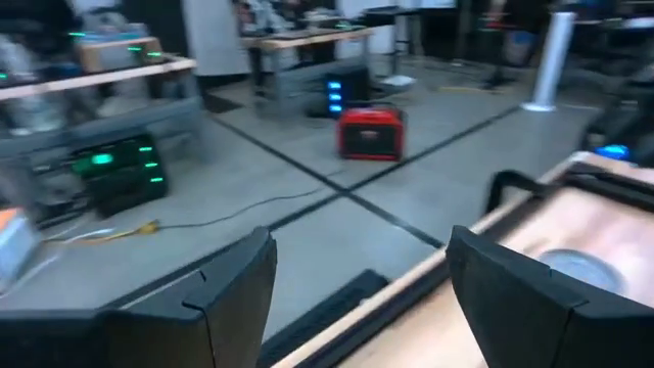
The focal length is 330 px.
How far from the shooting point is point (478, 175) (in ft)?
7.624

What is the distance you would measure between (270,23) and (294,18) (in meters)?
0.253

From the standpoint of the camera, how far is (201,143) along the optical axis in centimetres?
273.8

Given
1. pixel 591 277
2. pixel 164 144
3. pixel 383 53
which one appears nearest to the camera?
pixel 591 277

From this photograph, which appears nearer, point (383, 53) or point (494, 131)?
point (494, 131)

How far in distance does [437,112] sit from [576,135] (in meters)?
1.220

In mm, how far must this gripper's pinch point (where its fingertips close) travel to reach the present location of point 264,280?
35

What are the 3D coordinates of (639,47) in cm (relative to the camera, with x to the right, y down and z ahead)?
(290.0, -131.3, 308.0)

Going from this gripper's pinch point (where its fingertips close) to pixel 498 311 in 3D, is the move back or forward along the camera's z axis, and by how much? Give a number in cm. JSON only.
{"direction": "back", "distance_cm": 3.2}

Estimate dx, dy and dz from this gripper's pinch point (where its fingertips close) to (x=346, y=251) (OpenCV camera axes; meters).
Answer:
(0.077, 0.320, 1.630)

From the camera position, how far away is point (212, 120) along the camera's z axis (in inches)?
143.81

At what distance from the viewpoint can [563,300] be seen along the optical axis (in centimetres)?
6.0

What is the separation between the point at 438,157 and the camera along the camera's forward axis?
8.477 ft

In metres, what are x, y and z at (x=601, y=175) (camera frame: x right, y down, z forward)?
(0.530, -0.024, 0.640)

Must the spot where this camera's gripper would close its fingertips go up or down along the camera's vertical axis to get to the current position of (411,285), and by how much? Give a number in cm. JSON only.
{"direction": "down", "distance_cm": 10.9}

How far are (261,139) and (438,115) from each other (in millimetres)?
1815

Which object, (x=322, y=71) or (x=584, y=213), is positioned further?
(x=322, y=71)

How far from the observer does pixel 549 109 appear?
332.1 centimetres

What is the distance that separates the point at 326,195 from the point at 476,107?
2.244 meters

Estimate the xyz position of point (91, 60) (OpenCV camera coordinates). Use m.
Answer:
(-1.538, -0.814, 2.104)

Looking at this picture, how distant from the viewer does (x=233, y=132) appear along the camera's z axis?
3.334 meters

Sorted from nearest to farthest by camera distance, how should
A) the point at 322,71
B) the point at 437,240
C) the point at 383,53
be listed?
the point at 437,240, the point at 322,71, the point at 383,53

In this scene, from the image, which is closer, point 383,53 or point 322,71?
point 322,71

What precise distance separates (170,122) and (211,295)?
2964mm

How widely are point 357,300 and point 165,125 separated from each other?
8.090ft

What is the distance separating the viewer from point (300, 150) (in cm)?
282.5

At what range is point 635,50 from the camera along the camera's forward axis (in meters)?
3.105
